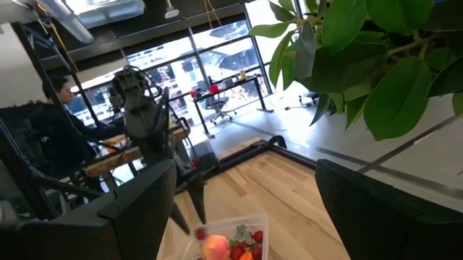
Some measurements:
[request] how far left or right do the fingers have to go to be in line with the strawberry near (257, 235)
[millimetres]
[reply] right 38 millimetres
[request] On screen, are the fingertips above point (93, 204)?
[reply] yes
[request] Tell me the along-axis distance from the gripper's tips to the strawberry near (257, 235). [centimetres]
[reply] 24.6 centimetres
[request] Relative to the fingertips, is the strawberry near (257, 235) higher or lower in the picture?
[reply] lower
